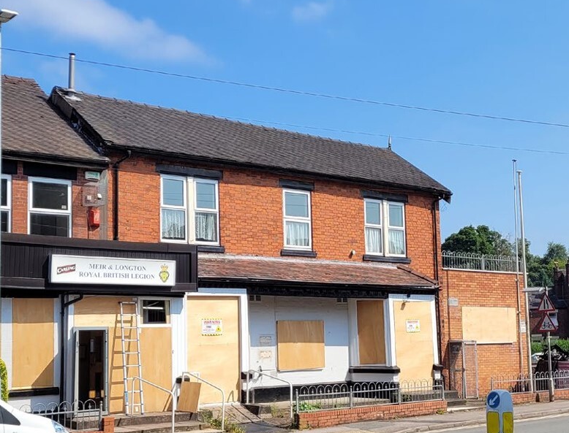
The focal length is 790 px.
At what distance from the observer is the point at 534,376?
25.7m

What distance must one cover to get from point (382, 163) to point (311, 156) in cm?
314

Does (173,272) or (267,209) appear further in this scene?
(267,209)

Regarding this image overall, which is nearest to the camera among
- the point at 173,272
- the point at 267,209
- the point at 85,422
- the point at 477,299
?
the point at 85,422

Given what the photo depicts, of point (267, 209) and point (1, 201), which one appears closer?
point (1, 201)

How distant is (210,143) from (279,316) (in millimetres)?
5098

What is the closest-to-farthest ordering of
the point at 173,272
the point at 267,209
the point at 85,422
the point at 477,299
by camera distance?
the point at 85,422, the point at 173,272, the point at 267,209, the point at 477,299

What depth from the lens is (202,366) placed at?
1902 cm

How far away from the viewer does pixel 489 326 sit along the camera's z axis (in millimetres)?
25974

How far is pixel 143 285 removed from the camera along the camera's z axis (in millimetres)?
17571

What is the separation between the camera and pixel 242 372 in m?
19.7

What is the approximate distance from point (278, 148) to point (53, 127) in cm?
695

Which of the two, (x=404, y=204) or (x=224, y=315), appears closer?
(x=224, y=315)

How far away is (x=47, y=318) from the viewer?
16.5 metres

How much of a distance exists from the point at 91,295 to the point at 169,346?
2.39 meters

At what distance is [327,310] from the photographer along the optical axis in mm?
22633

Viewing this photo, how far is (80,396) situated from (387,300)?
30.8ft

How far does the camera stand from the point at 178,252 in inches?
718

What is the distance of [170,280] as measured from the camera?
708 inches

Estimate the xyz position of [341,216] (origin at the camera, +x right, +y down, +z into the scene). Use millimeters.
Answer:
(1676, 5, 23329)

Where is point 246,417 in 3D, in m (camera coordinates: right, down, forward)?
(-0.91, 4.80, 18.73)

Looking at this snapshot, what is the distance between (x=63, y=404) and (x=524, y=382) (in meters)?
15.4

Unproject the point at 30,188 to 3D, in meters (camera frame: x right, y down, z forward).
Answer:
(-5.66, -0.62, 17.57)
